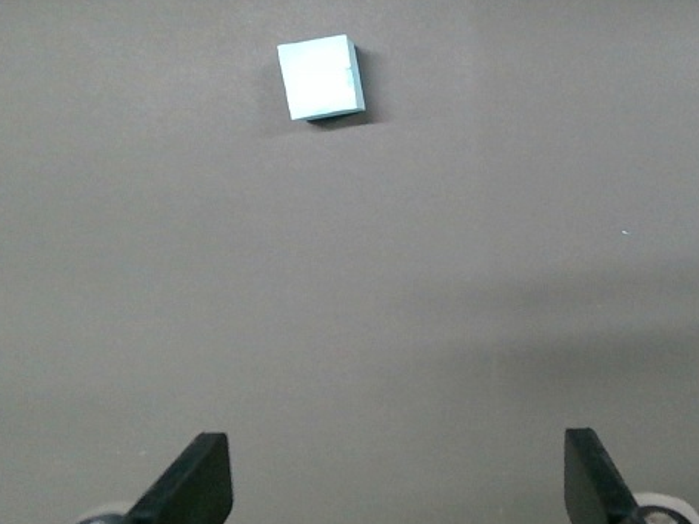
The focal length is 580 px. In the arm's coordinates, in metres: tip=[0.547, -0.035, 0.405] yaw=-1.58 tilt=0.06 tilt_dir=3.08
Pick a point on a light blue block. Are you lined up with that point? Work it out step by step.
Light blue block: at (320, 79)
Going straight down, the gripper lands at: (426, 252)
Offset right in the image ≈ -0.085 m
Offset up in the image ≈ 0.158 m
Image right, in the arm's axes = (cos(yaw), sin(yaw)) = (cos(-1.58), sin(-1.58)) = (-0.009, -1.000)
Image up, in the arm's axes = (-sin(yaw), cos(yaw)) = (1.000, -0.009)
Move = offset right · image right + offset up · image up = -0.085 · (-0.009, -1.000) + 0.158 · (1.000, -0.009) = (0.159, 0.084) m
New position = tip + move = (0.547, -0.035) + (0.159, 0.084) = (0.706, 0.049) m
Distance to move = √(0.159² + 0.084²) = 0.180 m
Lined up (within 0.02 m)? 0.180 ≥ 0.02, so no
